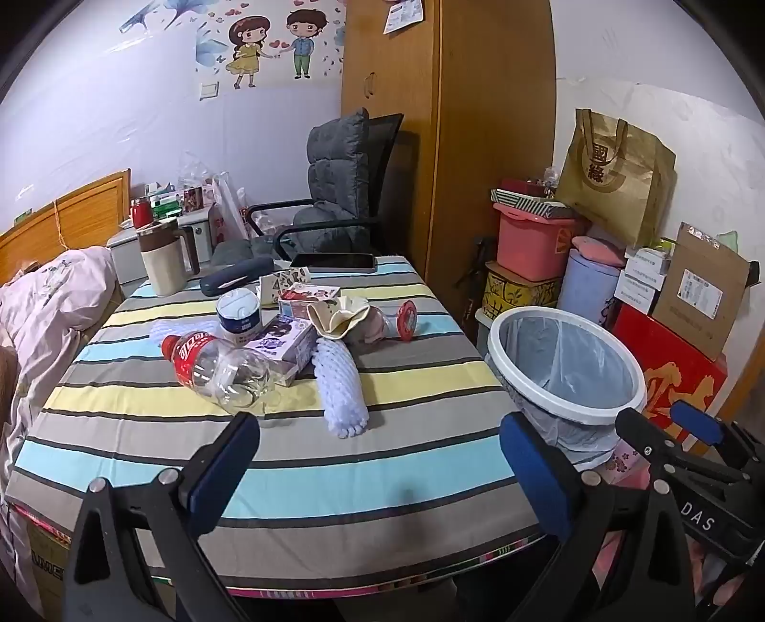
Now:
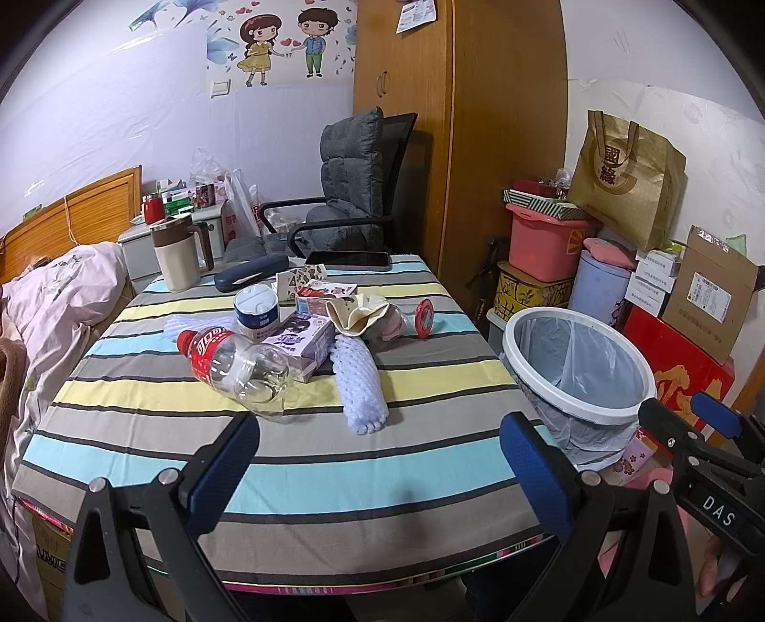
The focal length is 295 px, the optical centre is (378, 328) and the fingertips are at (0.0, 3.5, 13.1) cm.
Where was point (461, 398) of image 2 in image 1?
[444, 401]
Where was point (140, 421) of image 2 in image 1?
[126, 426]
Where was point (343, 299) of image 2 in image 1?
[325, 302]
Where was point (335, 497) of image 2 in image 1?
[315, 502]
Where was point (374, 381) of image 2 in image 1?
[355, 384]
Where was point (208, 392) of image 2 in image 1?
[192, 397]
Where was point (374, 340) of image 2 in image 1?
[356, 343]
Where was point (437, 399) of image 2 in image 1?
[420, 402]
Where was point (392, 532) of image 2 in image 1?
[372, 537]
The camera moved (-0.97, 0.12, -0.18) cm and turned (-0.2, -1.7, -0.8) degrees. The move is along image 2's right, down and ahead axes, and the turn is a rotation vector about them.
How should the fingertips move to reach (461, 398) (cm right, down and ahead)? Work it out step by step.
In image 1: (444, 401)
Lens distortion: small
Without the rotation = (444, 401) rotated by (0.2, 1.7, 0.8) degrees = (452, 401)
Disparity in x = 452 − 461 = -9 px, too small to triangulate
Depth by eye ≈ 26.4 cm
Right of the camera ≈ 7.8 cm
Down from the camera ≈ 6.6 cm
Offset = (right, down, depth) − fingertips = (7.8, 6.6, 26.4) − (0.0, 3.5, 13.1) = (7.8, 3.1, 13.3) cm
Is that point where the fingertips would close? no
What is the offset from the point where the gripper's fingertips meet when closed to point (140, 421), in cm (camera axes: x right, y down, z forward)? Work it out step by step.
In image 1: (126, 426)
Lens distortion: too large to triangulate
Depth by eye ≈ 21.0 cm
Right of the camera ≈ -23.6 cm
Down from the camera ≈ 9.2 cm
Offset = (right, down, depth) − fingertips = (-23.6, 9.2, 21.0) − (0.0, 3.5, 13.1) = (-23.6, 5.7, 7.9) cm
Is that point where the fingertips would close? no
